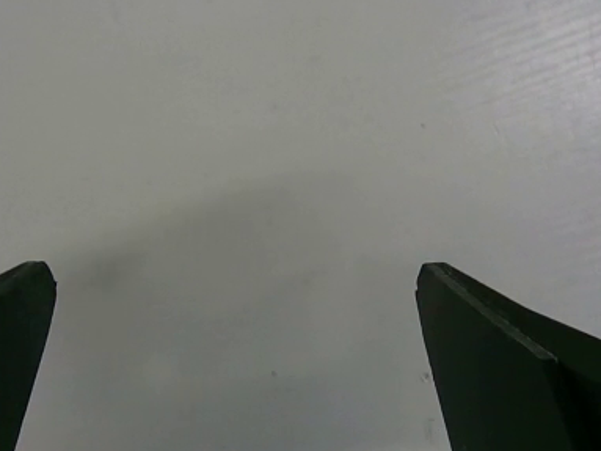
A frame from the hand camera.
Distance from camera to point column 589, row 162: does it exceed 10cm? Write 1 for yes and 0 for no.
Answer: 1
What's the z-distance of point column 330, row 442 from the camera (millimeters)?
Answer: 256mm.
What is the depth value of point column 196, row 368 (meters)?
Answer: 0.263m.
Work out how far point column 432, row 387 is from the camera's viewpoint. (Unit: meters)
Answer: 0.245m.
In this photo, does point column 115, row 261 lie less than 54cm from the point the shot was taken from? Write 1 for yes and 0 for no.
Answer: 1
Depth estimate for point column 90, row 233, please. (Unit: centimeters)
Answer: 26.5cm.
